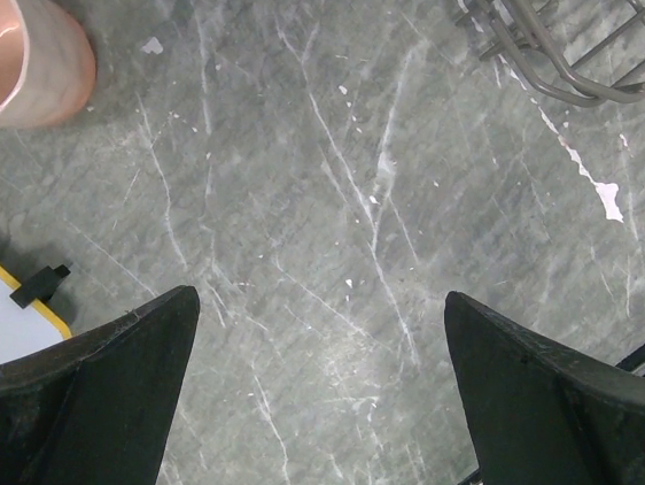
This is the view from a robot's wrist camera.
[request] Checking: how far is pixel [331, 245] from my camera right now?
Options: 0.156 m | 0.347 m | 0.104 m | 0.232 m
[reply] 0.347 m
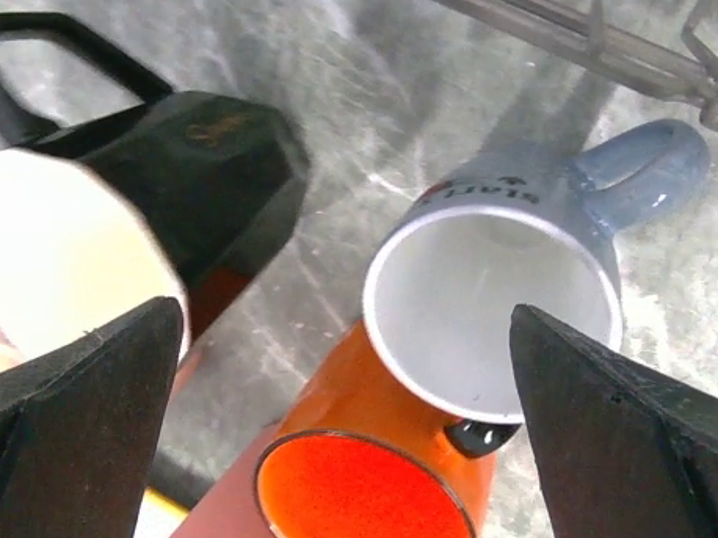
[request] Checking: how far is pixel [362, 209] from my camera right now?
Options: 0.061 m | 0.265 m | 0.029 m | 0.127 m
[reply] 0.265 m
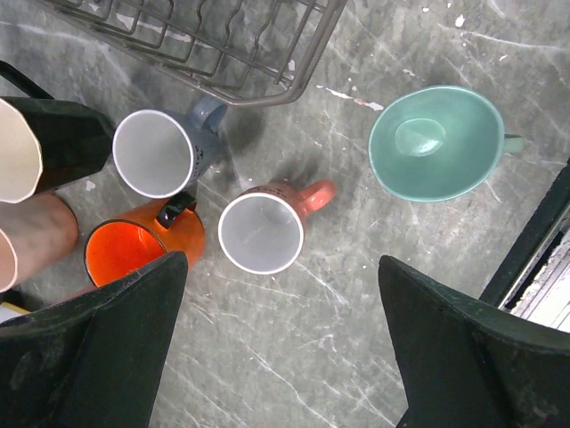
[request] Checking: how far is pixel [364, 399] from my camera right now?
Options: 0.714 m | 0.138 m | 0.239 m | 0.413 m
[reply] 0.413 m
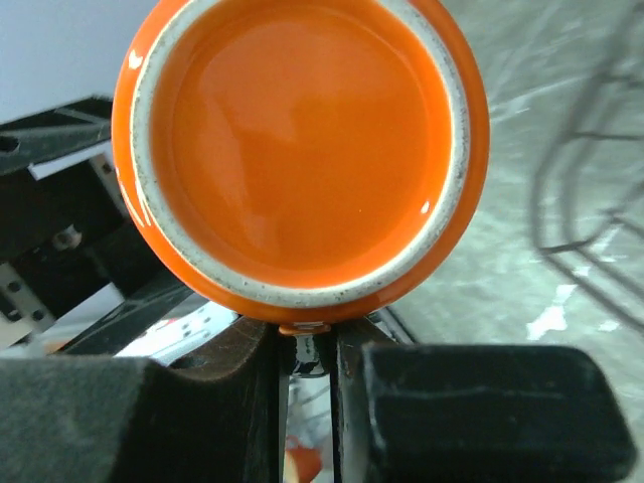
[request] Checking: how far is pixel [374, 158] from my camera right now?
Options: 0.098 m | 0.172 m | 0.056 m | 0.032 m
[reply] 0.098 m
